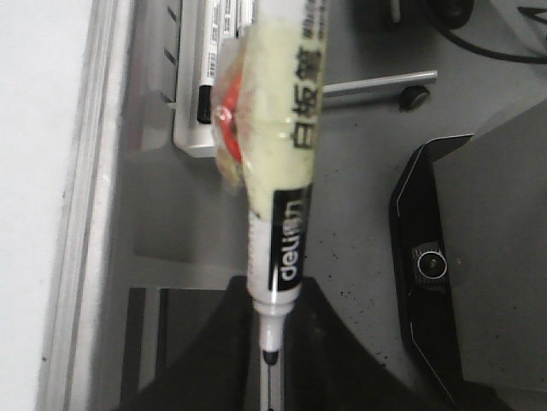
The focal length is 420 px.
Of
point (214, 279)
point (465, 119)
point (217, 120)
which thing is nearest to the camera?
point (217, 120)

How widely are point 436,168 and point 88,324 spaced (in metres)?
0.808

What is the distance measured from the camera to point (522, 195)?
542mm

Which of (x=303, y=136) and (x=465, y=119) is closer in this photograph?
(x=303, y=136)

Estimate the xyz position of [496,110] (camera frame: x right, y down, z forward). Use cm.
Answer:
(54.2, -19.1, 103.7)

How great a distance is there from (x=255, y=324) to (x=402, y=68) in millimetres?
1110

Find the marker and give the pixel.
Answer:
(278, 171)

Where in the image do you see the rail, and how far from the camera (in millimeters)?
(95, 171), 184 millimeters

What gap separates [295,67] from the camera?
89 mm

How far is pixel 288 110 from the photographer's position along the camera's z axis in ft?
0.299

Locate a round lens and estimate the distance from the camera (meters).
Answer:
(432,261), 0.824 meters

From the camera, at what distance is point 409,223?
916 millimetres

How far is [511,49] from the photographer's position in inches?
41.71

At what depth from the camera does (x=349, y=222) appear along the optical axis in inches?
41.68

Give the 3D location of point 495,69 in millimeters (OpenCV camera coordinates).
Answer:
(550, -294, 1058)

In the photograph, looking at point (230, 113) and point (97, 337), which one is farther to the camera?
point (97, 337)

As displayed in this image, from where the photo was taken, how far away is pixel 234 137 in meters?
0.105

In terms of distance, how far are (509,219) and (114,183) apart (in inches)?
21.58

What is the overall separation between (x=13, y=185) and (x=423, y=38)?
113.6 centimetres

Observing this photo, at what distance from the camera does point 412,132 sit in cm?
107.0
